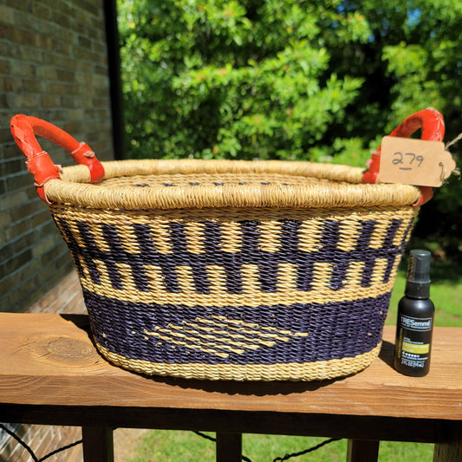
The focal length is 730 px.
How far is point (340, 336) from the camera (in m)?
0.711
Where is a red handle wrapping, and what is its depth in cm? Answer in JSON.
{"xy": [406, 131], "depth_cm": 79.2}
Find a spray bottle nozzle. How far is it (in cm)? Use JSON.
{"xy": [419, 274], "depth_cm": 71.8}
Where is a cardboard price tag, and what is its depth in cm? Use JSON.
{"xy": [414, 162], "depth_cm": 69.3}
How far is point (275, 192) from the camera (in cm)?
64.8
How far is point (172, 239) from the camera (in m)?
0.676
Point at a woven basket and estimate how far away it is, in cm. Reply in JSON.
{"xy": [231, 262], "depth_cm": 67.5}
